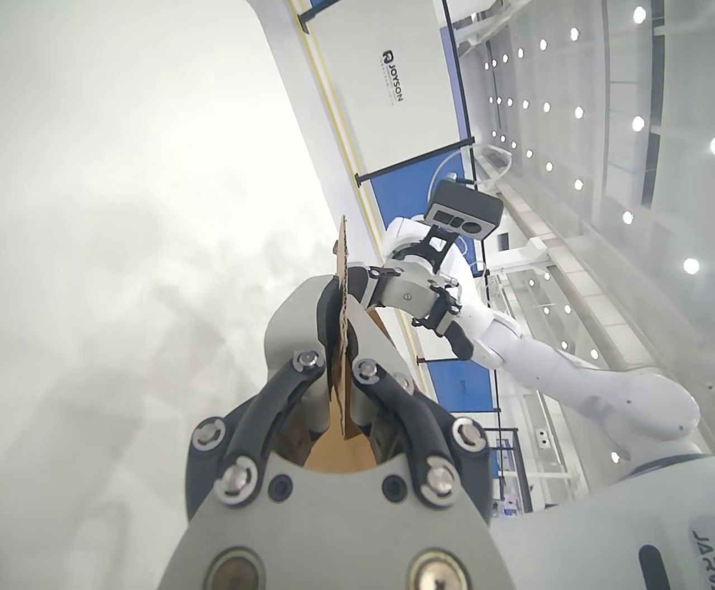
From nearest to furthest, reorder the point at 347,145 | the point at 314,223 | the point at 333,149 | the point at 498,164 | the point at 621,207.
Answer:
the point at 314,223 < the point at 333,149 < the point at 347,145 < the point at 621,207 < the point at 498,164

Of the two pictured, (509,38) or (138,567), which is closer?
(138,567)

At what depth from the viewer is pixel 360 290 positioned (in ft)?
0.899

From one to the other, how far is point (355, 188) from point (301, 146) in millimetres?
2497

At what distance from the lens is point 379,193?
2.890 metres

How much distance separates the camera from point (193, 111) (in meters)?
0.277

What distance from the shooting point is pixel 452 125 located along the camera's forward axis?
2337mm

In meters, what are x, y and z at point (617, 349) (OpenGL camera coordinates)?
(4.446, -0.797, -4.027)

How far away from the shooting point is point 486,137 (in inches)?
231.80

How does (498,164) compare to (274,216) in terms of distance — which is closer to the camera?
(274,216)

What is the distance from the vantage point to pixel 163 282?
22.6cm

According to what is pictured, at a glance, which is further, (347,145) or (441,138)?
(347,145)

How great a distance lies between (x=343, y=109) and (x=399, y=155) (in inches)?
26.93

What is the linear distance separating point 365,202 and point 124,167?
298.7cm

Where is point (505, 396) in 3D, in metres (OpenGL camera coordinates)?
(3.017, -1.772, -4.810)

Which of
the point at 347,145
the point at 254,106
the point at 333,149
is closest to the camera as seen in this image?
the point at 254,106

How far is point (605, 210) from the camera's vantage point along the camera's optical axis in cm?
425.5

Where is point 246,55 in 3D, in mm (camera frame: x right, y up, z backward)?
(-141, 362, -374)

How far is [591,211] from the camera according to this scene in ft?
15.003

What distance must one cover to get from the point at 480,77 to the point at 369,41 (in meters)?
4.889

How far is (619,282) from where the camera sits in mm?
4237

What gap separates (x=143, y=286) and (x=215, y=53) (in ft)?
1.039

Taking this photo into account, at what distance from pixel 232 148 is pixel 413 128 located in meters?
2.647
